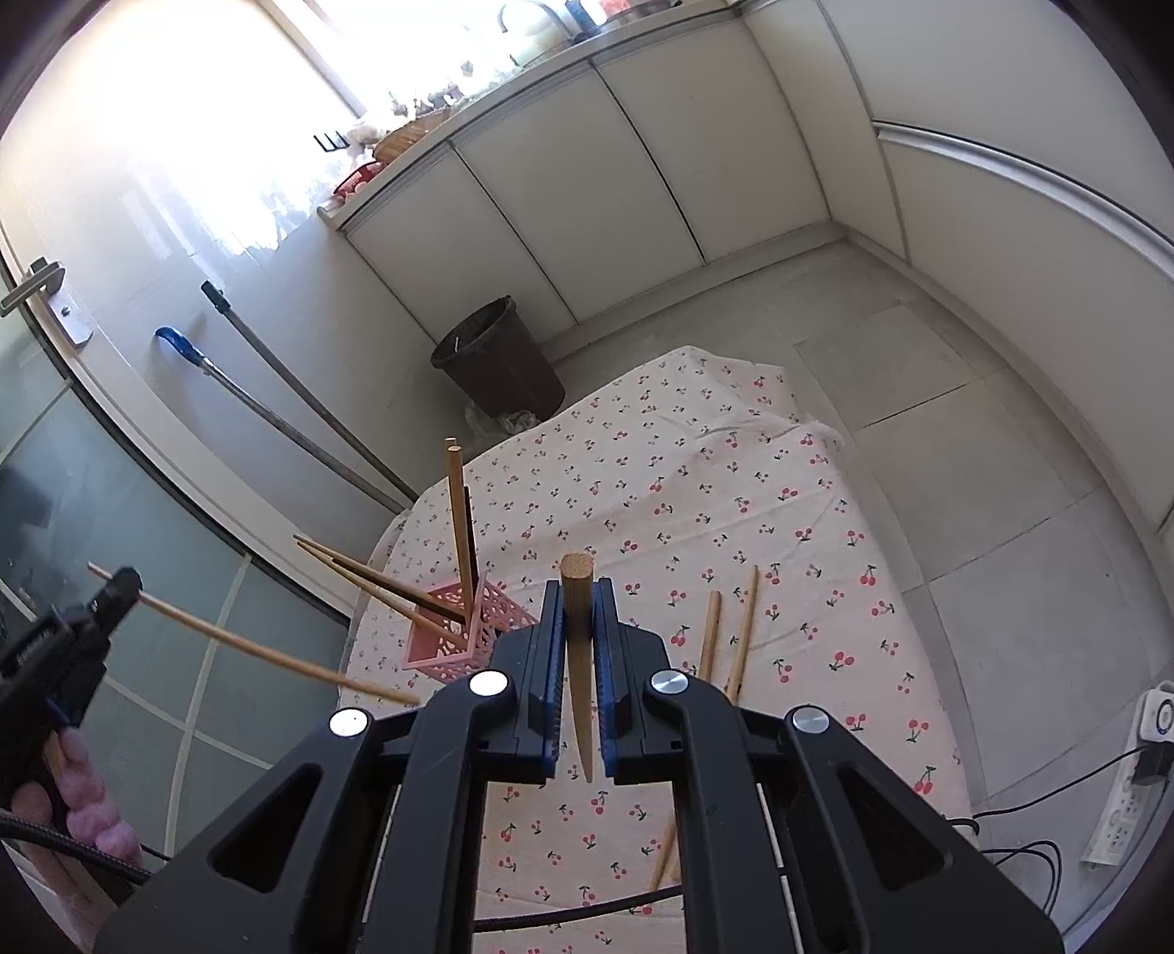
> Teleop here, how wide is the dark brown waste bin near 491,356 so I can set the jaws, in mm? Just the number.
215
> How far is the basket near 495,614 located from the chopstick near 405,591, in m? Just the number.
0.082
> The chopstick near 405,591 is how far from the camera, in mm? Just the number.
353
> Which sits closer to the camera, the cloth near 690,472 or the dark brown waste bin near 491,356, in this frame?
cloth
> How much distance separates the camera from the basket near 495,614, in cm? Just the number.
34.0
